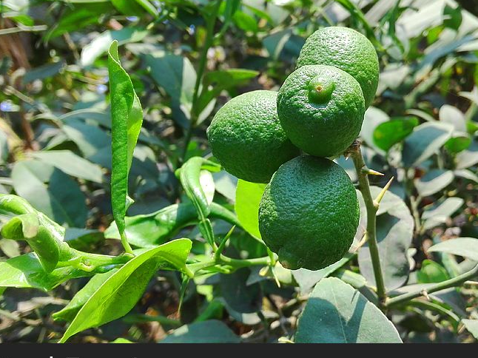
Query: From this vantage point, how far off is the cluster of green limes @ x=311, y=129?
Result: 28.2 cm from the camera.
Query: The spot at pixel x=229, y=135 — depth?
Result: Maybe 31.3 cm.
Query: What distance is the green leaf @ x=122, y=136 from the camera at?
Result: Estimated at 30.3 cm.
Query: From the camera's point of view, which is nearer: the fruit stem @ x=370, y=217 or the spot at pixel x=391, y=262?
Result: The fruit stem @ x=370, y=217.
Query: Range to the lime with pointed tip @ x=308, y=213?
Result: I'd estimate 28.7 cm.
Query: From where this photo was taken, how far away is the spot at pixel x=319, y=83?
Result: Roughly 27.8 cm.
